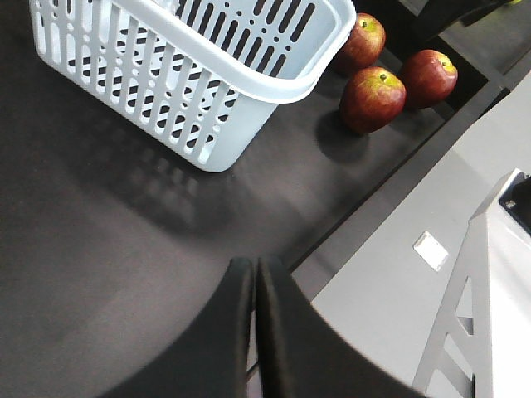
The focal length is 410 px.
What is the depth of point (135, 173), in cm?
37.3
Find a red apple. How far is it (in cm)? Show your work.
Position in the image: (373, 99)
Opposite edges: (350, 79), (391, 120)
Apparent size = √((391 − 350)² + (120 − 79)²) = 58 px
Actual size ≈ 7.0 cm
Depth = focal length × actual size / apparent size = 410 × 7.0 / 58 = 49.5 cm
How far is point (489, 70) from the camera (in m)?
0.63
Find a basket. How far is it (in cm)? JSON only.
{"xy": [212, 47], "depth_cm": 27.6}
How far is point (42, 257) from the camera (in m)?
0.30
